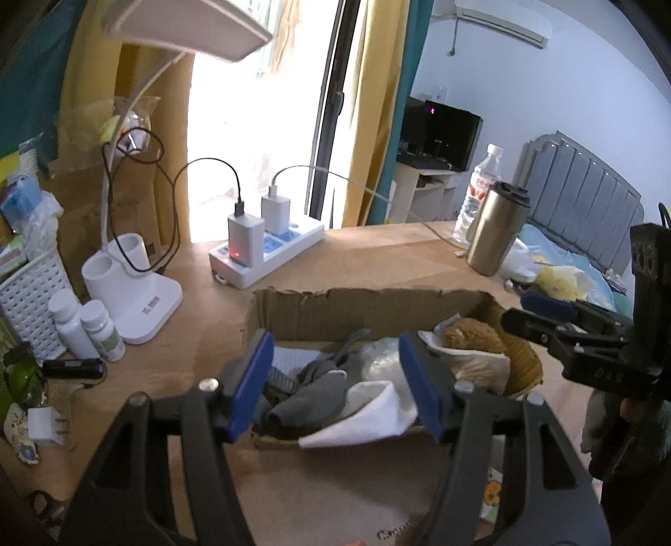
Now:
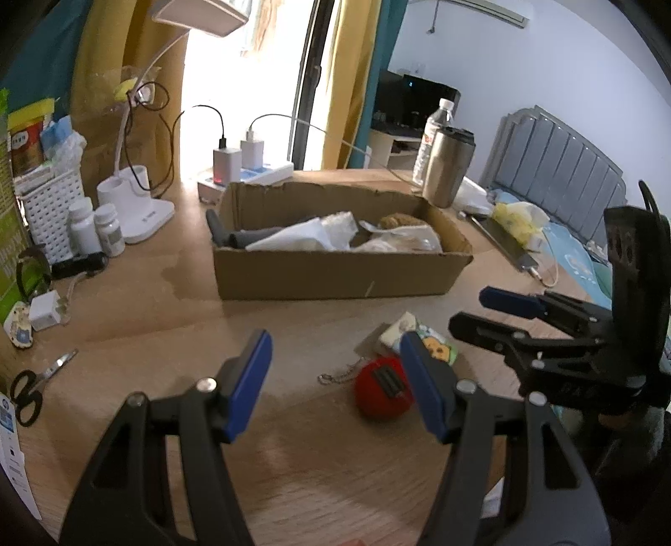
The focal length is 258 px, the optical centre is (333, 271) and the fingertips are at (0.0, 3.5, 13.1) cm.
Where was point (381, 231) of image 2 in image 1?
[447, 350]
